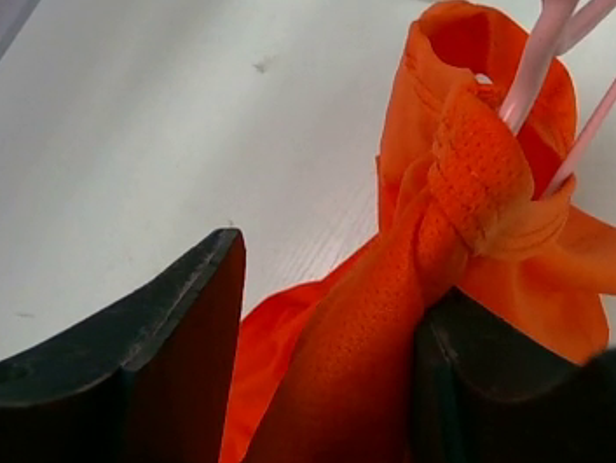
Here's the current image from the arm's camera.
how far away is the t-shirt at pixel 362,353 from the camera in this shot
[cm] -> 11 centimetres
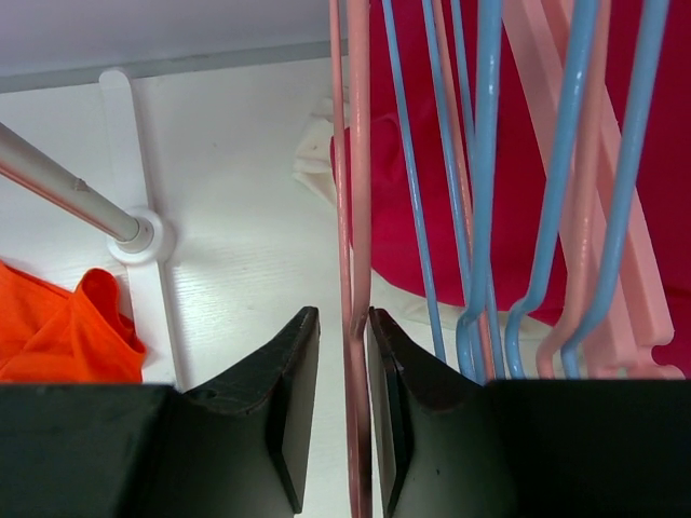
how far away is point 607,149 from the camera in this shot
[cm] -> 12 centimetres
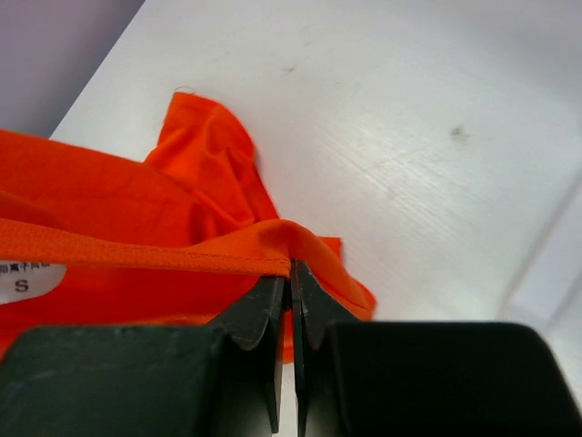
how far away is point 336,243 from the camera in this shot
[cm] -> 33 centimetres
